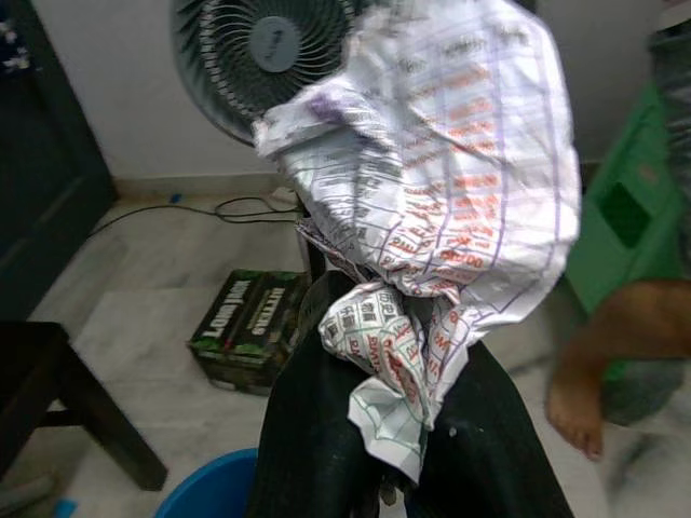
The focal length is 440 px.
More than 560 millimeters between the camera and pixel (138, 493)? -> yes
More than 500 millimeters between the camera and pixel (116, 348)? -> yes
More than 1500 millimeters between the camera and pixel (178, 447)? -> no
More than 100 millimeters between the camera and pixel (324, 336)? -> no
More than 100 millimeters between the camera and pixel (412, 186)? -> no
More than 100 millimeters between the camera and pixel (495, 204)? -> no
